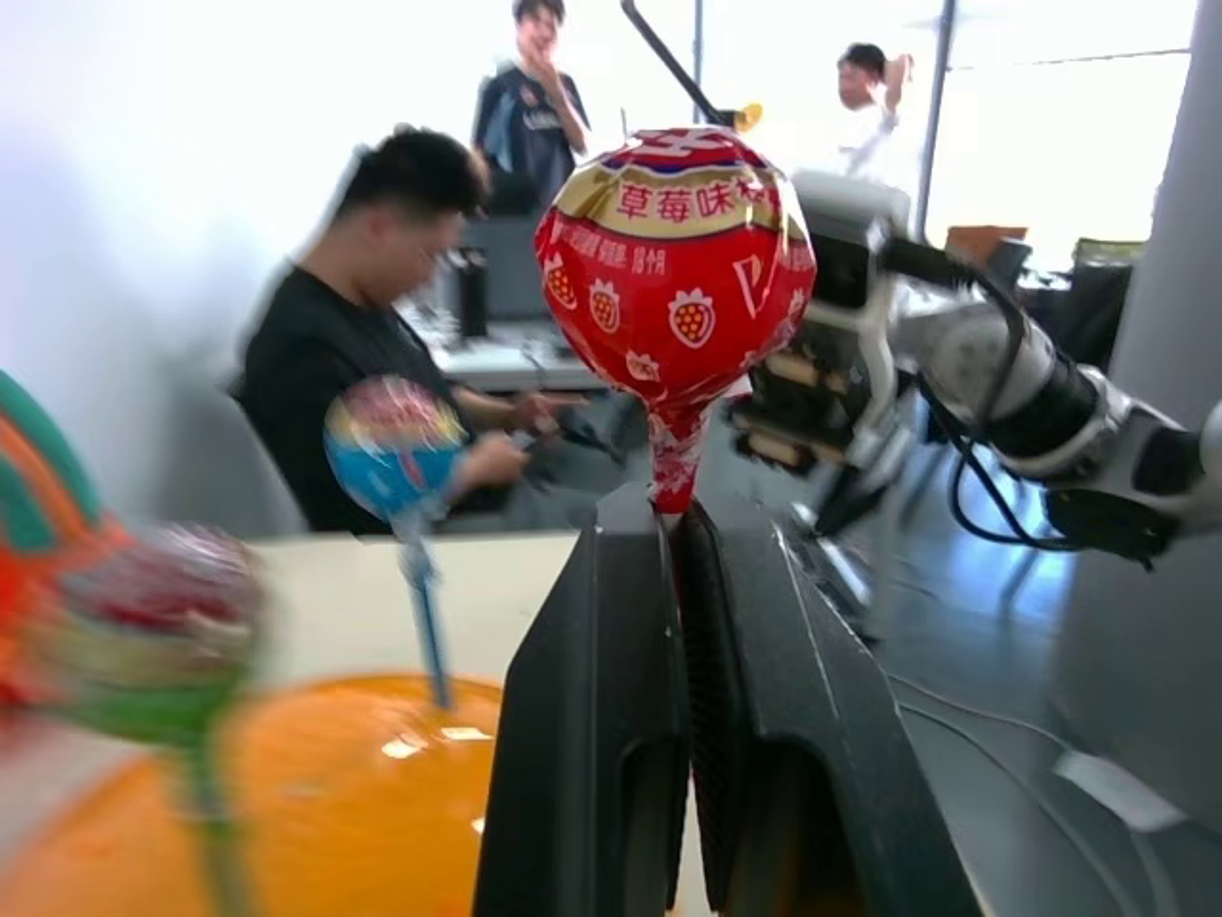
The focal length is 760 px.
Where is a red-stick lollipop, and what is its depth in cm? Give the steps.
Position in the image: (674, 287)
Edges: (584, 364), (809, 238)
Size in pixels = sqrt((809 - 584)**2 + (364 - 238)**2) = 258 px
Physical size ~ 3.0 cm
Depth = focal length * physical size / size in pixels = 760 * 3.0 / 258 = 8.8 cm
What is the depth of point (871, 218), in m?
0.275
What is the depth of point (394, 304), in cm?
107.1
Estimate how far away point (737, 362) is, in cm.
8.4
